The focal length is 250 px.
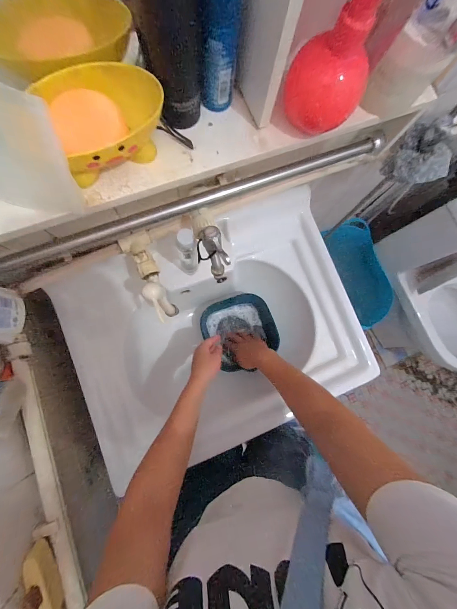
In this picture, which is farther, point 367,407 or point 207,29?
point 367,407

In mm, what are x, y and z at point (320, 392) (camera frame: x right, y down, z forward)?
(151, 145, 411)

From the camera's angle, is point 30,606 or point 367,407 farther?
point 367,407

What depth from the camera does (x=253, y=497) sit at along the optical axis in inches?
14.29

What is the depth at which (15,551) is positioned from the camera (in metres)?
0.326

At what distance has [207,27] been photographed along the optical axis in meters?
0.195

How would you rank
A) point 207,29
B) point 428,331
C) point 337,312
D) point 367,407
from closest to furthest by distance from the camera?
point 207,29
point 337,312
point 428,331
point 367,407

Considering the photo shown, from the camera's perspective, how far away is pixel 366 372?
574 mm

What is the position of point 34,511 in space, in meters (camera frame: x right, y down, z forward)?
(-0.282, 0.302, 0.365)

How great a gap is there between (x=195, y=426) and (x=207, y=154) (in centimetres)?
40.6

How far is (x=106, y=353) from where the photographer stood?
52.7cm

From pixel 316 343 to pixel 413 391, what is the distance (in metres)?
1.246

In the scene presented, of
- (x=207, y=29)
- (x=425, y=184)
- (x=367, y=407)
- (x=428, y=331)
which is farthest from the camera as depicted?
(x=367, y=407)

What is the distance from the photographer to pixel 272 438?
0.495 metres

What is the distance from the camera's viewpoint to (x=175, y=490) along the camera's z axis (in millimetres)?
357

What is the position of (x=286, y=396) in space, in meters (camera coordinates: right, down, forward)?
(0.104, 0.164, 0.447)

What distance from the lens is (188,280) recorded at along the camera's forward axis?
2.126ft

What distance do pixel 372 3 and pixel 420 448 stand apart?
190.9 cm

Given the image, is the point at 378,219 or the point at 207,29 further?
the point at 378,219

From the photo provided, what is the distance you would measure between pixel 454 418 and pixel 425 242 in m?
1.176

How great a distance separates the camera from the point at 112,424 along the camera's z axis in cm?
49.6

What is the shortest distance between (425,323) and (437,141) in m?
0.879

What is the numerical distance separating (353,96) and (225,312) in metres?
0.511
